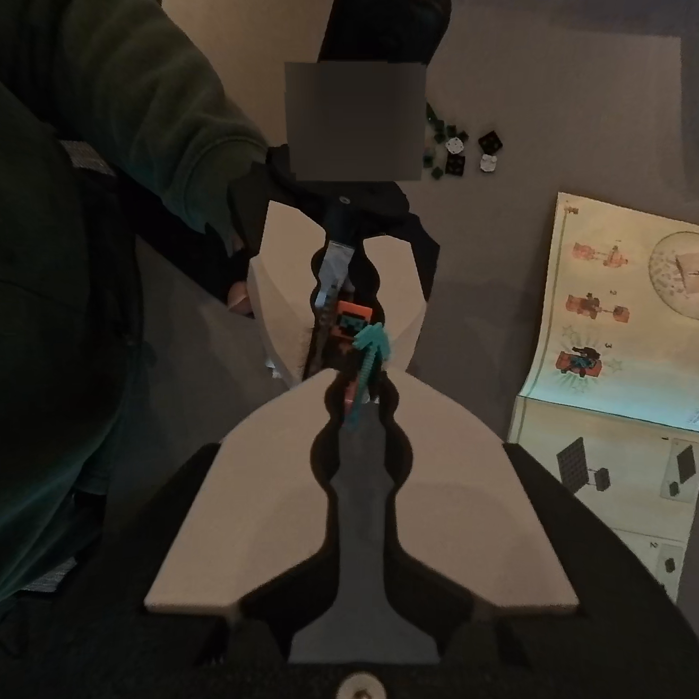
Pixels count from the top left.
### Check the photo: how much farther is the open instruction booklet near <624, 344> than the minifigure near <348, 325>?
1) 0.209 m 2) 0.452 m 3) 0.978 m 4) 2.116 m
1) 0.209 m

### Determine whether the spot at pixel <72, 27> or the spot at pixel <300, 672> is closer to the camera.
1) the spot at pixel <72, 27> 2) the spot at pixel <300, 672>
2) the spot at pixel <300, 672>

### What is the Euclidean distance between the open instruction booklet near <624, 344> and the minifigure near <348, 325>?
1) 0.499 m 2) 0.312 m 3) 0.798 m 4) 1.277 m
2) 0.312 m

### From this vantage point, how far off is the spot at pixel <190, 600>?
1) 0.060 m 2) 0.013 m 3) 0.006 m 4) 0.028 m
1) 0.060 m

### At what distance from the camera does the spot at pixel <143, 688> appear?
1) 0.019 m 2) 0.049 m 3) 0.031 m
2) 0.049 m

